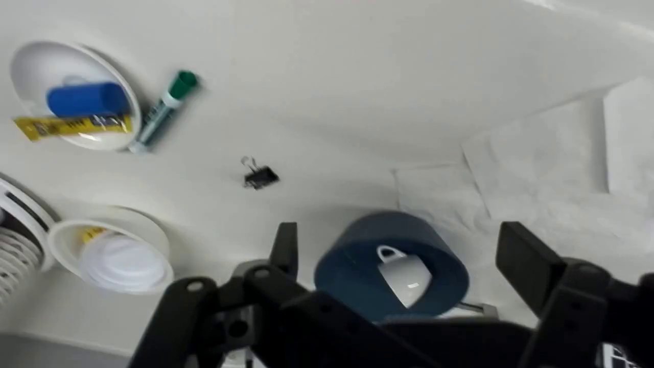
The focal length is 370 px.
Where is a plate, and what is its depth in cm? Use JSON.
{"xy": [51, 64], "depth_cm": 34.9}
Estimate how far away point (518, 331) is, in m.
0.09
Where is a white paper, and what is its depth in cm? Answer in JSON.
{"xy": [630, 97], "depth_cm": 31.3}
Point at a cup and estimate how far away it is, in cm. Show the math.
Location: (402, 269)
Edges: (386, 282), (419, 258)
Apparent size = √((419 − 386)² + (282 − 258)²) = 41 px
Real size ≈ 5.0 cm
Depth = focal length × real size / apparent size = 370 × 5.0 / 41 = 45.1 cm
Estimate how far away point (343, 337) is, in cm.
8.2
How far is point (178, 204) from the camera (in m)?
0.47
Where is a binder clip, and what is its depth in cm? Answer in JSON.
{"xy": [262, 178], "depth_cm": 42.0}
